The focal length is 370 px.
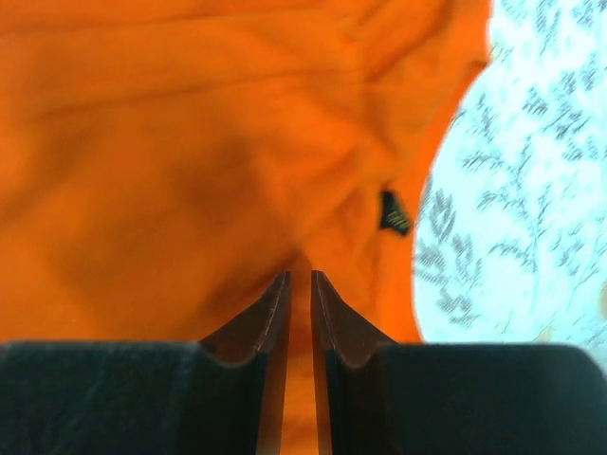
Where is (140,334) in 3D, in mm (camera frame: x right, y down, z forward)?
(-63, 40, 144)

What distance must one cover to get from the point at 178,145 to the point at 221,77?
0.095ft

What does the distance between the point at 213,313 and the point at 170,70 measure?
9.2 centimetres

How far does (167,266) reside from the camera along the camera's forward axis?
14.2 cm

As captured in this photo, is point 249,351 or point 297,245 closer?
point 249,351

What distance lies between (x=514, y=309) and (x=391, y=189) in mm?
122

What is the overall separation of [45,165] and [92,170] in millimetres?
14

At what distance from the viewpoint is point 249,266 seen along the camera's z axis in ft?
0.501

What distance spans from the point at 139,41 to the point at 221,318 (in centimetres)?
10.5

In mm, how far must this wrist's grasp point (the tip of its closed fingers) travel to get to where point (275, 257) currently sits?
15

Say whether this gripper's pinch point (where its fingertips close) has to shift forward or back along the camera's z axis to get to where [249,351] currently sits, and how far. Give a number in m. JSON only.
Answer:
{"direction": "back", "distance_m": 0.074}

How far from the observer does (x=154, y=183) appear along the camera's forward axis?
0.442ft

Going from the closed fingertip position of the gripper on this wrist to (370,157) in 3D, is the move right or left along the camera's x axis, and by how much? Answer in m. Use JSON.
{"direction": "right", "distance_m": 0.029}

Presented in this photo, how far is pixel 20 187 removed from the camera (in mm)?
121

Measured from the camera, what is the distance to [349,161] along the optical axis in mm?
155

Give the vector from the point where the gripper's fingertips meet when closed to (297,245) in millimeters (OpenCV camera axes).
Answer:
(-1, -14, 7)

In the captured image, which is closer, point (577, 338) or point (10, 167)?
point (10, 167)

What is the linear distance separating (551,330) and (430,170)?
0.154 metres

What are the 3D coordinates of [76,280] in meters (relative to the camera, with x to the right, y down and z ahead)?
(-0.082, 0.017, 0.133)

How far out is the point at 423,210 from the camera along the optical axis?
0.592 feet

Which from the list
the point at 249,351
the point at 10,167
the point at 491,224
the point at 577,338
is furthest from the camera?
the point at 577,338

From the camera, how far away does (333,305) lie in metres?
0.105

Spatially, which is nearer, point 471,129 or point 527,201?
point 471,129

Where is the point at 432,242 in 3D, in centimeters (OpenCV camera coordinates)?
(6.4, 0.5, 18.7)

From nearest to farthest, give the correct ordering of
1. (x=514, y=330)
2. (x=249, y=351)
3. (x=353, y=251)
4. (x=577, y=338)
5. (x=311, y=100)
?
(x=249, y=351), (x=311, y=100), (x=353, y=251), (x=514, y=330), (x=577, y=338)

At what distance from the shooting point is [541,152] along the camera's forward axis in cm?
19.6

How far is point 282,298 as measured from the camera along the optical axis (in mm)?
118
